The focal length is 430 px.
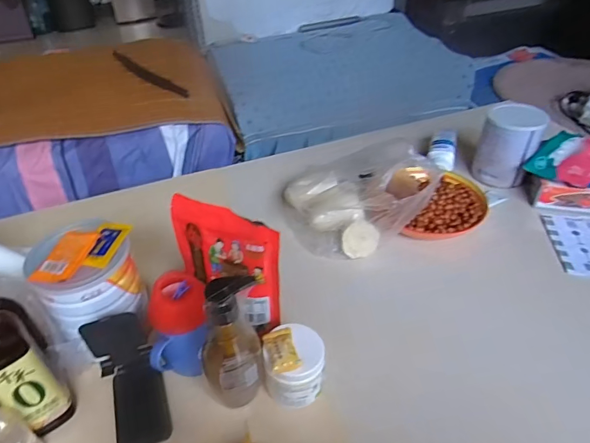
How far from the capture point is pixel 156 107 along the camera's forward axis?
4.596ft

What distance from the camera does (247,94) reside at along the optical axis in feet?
4.63

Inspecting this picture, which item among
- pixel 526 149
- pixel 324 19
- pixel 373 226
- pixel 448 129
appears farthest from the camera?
pixel 324 19

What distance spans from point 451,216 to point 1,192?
4.014ft

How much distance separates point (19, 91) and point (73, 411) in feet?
4.44

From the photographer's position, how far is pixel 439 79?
1.59 m

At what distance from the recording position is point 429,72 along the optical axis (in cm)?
157.9

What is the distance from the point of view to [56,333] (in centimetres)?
52.2

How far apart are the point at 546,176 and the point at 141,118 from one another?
1135mm

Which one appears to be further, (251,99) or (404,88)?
(404,88)

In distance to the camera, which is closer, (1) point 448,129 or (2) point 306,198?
(2) point 306,198

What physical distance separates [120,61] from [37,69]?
31.8 cm

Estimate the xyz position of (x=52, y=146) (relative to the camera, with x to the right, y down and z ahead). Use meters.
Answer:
(-0.720, -0.222, 1.213)

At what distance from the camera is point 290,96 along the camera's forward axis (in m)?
1.42

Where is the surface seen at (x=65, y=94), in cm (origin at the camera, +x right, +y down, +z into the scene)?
(-81.3, -44.7, 145.1)

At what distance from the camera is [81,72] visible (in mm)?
1566

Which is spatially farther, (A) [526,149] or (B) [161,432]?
(A) [526,149]

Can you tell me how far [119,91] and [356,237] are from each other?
3.794ft

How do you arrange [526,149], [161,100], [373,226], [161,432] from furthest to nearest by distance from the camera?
[161,100] > [526,149] > [373,226] > [161,432]

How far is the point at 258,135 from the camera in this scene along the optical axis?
56.11 inches

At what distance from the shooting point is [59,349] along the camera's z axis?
520mm

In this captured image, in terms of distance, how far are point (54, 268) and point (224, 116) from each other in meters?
0.99

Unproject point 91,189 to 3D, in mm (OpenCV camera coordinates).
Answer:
(-630, -98, 1270)
